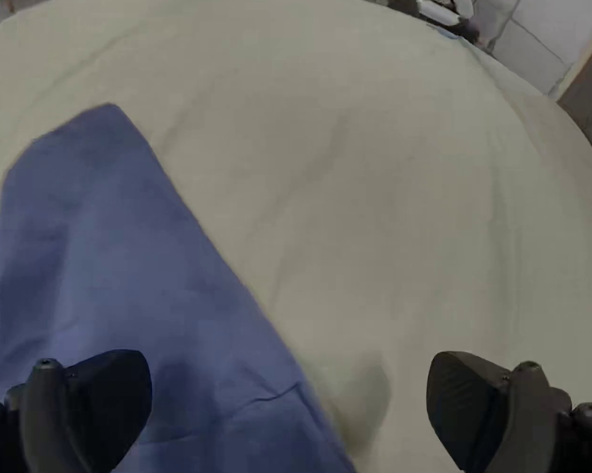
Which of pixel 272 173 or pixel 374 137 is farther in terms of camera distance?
pixel 374 137

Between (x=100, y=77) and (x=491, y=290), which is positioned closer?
(x=491, y=290)

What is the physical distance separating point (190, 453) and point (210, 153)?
0.160 m

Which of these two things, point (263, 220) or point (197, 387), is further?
point (263, 220)

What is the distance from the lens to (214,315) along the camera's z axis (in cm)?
11.3

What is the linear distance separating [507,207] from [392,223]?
132mm

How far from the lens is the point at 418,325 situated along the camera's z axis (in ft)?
0.418

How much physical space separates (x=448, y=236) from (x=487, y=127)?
0.198 m

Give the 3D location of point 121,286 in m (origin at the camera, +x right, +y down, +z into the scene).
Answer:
(-0.084, 0.025, 0.110)

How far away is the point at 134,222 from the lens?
12.5cm

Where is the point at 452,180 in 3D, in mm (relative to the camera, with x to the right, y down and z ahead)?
(123, -43, 185)

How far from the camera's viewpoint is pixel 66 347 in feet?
0.297

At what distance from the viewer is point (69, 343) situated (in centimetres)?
9.2

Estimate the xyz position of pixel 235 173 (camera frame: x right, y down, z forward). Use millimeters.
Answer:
(-35, -37, 151)

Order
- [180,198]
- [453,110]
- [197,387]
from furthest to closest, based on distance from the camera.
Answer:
[453,110], [180,198], [197,387]

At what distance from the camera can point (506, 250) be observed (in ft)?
0.537

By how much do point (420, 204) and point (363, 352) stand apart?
0.104m

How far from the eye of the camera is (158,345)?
10.3 centimetres

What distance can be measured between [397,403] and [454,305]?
0.066 metres

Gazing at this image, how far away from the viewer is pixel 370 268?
138 mm

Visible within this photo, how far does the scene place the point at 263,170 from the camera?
0.510 feet

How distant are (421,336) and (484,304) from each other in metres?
0.056

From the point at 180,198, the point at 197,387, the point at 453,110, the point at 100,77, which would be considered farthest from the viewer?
the point at 453,110
